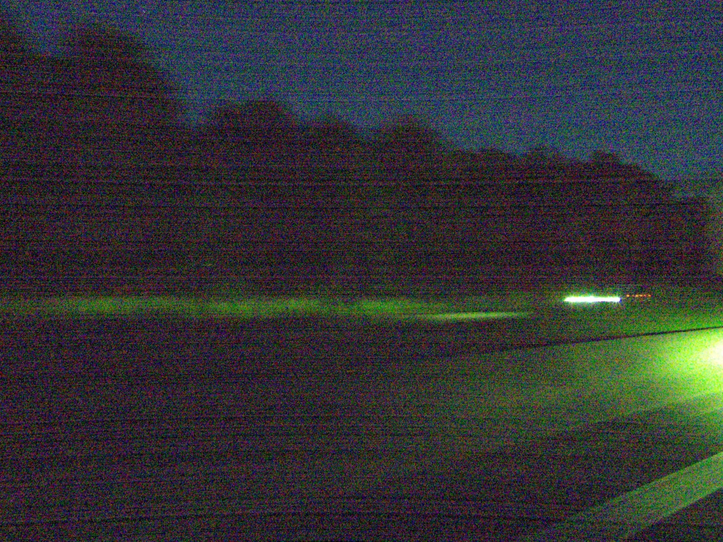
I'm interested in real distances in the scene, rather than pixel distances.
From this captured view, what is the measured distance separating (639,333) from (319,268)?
81.3 ft

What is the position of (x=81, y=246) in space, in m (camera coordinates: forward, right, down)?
(20.41, -13.29, -1.11)

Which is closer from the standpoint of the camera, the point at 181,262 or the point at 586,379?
the point at 586,379

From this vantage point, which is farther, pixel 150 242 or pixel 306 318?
pixel 150 242

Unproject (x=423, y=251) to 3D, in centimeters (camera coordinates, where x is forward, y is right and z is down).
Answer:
(3227, 442, -132)

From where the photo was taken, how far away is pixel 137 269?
75.1 ft

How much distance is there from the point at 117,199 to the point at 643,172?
67794 millimetres

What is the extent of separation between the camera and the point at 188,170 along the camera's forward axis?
81.2 ft

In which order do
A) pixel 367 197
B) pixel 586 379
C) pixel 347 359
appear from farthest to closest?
1. pixel 367 197
2. pixel 586 379
3. pixel 347 359

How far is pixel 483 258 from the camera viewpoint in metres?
35.2

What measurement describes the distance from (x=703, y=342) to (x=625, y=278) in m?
41.6

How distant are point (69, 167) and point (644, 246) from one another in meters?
53.0

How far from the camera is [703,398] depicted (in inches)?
228

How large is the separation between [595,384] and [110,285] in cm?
2253

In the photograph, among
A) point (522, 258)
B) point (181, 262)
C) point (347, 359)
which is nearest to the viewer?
point (347, 359)

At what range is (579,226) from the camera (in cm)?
3919

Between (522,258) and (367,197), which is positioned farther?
(522,258)

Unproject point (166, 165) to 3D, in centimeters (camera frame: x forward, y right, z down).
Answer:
(2356, -1053, -548)

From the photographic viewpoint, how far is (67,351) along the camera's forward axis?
2577mm

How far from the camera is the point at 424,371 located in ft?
12.3

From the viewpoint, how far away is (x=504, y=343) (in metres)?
4.72

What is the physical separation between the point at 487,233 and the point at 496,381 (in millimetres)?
32140

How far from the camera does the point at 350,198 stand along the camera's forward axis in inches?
1064
